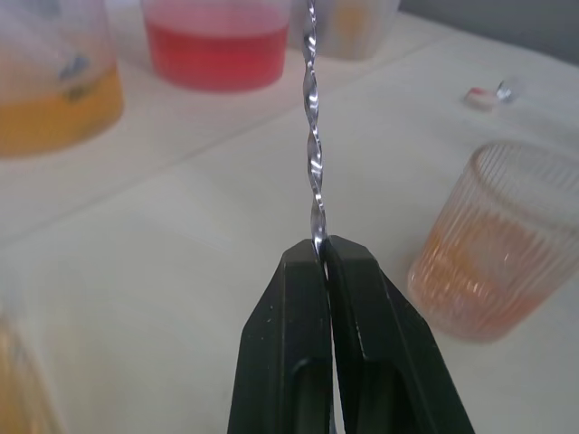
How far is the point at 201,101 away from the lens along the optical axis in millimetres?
405

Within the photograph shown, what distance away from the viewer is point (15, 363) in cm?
17.8

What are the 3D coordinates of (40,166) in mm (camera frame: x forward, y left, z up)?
(300, 211, 42)

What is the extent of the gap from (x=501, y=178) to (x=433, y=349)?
0.173 metres

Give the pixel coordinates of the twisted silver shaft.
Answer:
(313, 136)

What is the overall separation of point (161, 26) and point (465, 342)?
1.243 feet

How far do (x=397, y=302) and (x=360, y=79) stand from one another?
0.460 m

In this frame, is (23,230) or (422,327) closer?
(422,327)

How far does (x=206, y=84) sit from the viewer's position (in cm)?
37.8

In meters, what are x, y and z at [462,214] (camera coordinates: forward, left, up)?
(0.174, -0.085, 0.001)

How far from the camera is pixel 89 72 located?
0.969ft

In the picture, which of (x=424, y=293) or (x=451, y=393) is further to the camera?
(x=424, y=293)

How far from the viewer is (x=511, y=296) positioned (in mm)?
175

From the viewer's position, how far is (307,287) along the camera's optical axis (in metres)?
0.069

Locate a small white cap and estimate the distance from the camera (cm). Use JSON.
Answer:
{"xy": [483, 98], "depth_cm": 42.5}

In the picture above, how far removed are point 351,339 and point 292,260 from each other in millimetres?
22

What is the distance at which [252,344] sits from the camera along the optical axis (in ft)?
0.207

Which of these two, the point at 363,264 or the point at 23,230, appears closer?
the point at 363,264

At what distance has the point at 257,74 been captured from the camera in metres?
0.387
